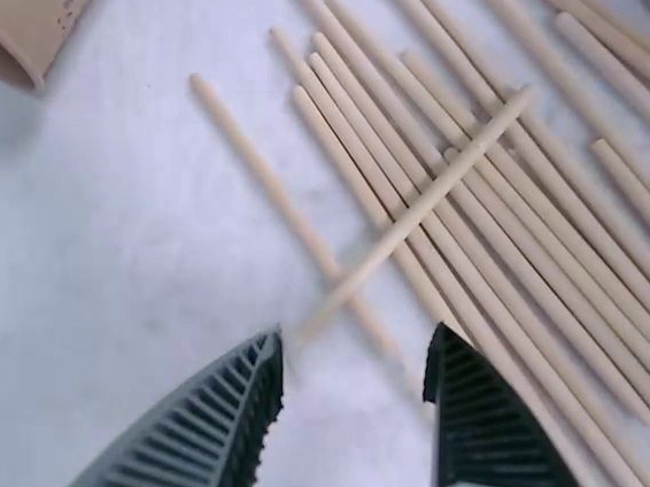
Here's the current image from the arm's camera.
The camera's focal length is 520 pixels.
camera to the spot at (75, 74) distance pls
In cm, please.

19cm

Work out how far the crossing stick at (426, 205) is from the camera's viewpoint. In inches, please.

7in

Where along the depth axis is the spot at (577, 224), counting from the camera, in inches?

6in

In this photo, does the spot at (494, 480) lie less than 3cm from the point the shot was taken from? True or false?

false

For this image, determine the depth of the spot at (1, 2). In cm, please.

15cm

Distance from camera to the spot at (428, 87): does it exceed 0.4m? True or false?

false

